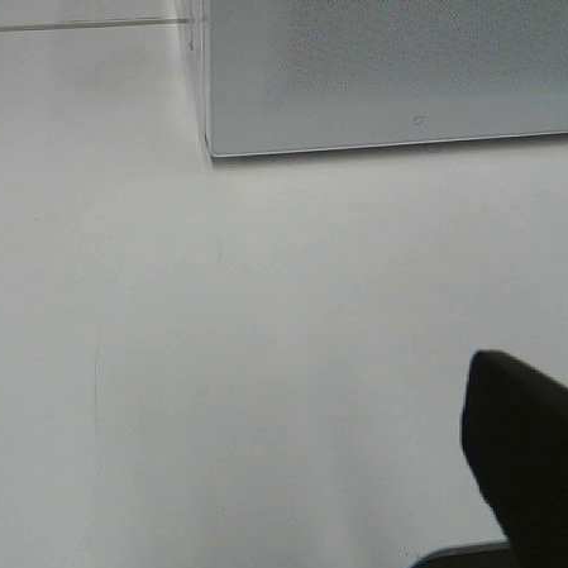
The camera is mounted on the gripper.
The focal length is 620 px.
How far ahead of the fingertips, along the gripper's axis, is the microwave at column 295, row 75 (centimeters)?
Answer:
Roughly 40.3 cm
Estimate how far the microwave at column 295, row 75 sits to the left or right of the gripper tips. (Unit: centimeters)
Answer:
Right 6.1 cm
